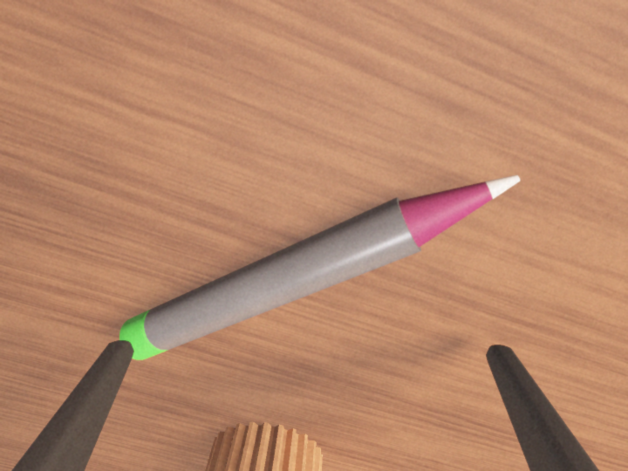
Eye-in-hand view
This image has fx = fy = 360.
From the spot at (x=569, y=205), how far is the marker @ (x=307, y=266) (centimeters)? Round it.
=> Best guess: 7 cm.
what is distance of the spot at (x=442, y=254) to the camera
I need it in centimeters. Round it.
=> I'd say 10 cm.
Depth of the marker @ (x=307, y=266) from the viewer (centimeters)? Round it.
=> The camera is 9 cm from the marker @ (x=307, y=266).
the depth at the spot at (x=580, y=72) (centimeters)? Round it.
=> Approximately 7 cm.
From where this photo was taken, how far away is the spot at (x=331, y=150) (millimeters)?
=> The camera is 86 mm from the spot at (x=331, y=150).
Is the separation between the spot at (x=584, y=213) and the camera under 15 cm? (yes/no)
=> Yes.
